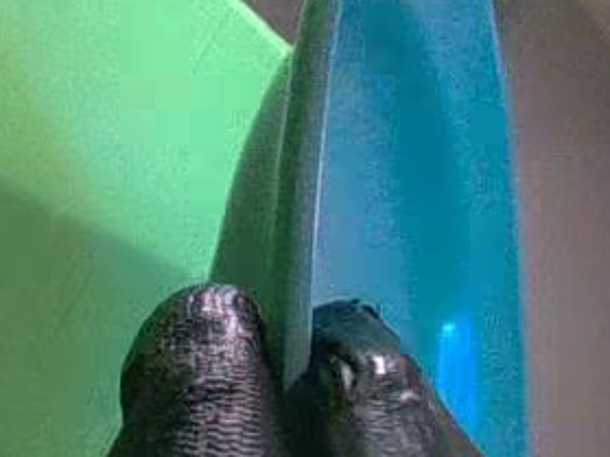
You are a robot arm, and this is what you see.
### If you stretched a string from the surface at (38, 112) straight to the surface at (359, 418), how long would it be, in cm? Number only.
36.9

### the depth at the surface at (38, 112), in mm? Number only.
412

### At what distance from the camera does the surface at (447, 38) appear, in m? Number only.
0.222

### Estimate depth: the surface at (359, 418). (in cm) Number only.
7.4

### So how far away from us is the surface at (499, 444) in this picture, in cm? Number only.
25.6

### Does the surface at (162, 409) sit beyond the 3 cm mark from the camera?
yes

